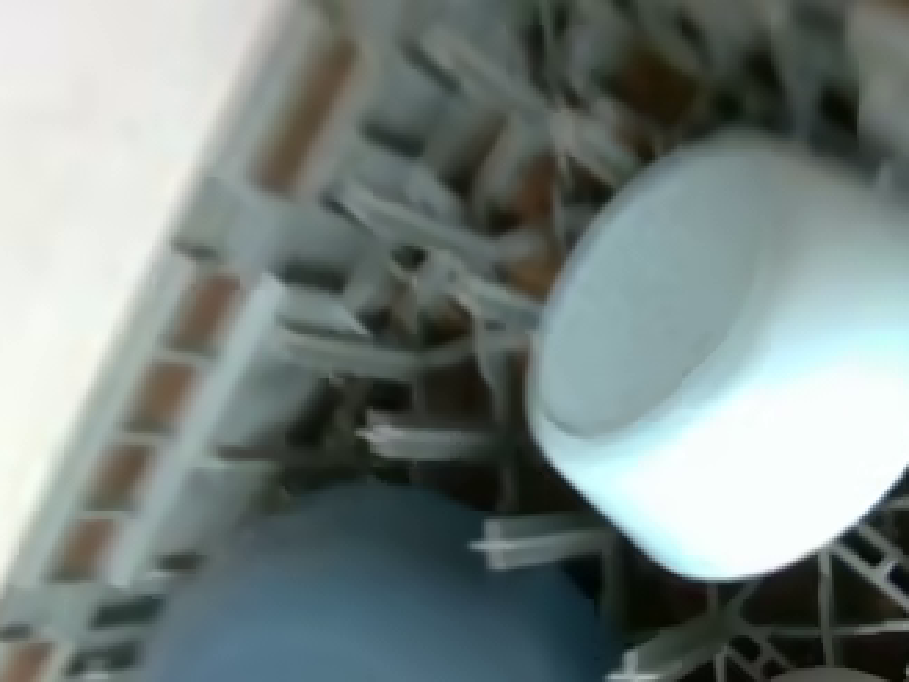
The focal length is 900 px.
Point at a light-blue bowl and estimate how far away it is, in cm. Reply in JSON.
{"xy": [744, 341], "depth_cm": 19.9}
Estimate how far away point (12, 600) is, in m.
0.367
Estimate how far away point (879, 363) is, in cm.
19.5
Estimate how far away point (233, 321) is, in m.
0.349
